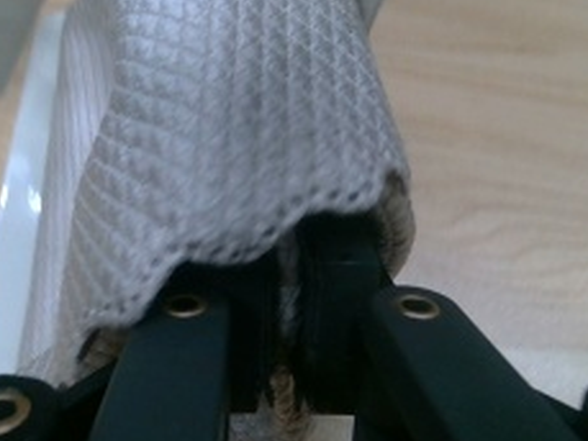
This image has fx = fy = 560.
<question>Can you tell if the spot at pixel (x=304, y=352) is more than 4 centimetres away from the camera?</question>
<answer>yes</answer>
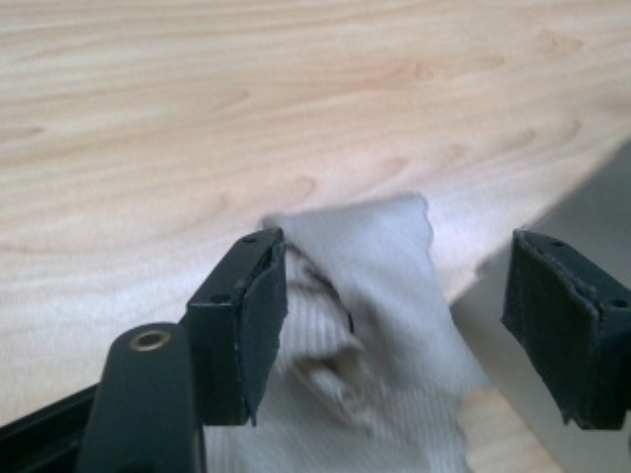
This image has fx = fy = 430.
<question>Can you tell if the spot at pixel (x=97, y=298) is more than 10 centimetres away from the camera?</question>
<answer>yes</answer>
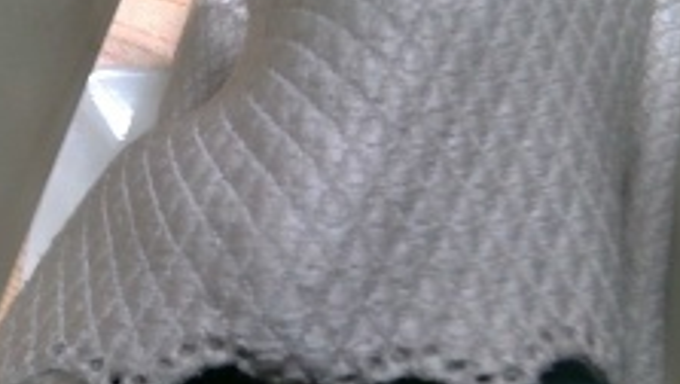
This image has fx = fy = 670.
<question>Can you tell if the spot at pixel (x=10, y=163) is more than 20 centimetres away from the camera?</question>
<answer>no</answer>
